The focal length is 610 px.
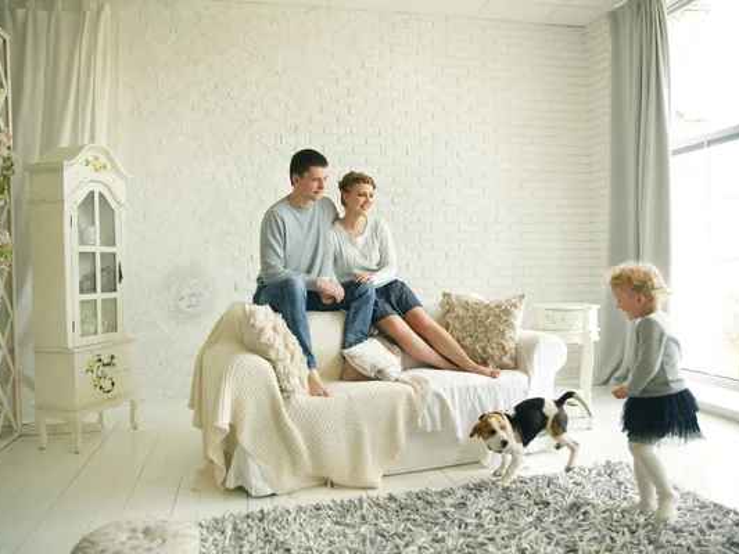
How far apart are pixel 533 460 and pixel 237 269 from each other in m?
2.44

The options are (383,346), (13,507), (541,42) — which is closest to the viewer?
(13,507)

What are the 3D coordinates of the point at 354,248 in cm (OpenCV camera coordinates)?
(-8, -16, 338)

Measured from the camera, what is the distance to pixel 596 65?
499 centimetres

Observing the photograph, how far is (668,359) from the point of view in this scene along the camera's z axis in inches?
90.5

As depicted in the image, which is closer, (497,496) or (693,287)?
(497,496)

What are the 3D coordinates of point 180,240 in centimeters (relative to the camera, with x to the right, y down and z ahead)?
(-134, -26, 433)

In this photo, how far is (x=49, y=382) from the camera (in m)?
3.36

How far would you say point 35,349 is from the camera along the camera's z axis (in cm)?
337

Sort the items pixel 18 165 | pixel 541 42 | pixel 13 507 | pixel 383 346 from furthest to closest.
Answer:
pixel 541 42 > pixel 18 165 > pixel 383 346 > pixel 13 507

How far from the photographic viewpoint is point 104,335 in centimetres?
355

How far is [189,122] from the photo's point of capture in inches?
171

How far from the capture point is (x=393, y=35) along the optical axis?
15.4 ft

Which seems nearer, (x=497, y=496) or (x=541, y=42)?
(x=497, y=496)

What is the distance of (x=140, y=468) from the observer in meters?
2.94

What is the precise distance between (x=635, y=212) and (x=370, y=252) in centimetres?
223

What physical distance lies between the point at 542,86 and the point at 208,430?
3.91 meters

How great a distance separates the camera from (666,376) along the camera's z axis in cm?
228

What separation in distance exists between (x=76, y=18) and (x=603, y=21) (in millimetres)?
3918

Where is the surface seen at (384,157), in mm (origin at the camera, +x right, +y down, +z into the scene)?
(116, -917, 4678)

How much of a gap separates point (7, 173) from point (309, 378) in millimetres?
2056

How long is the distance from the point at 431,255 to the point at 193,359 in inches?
76.7

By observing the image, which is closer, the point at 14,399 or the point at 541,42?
the point at 14,399
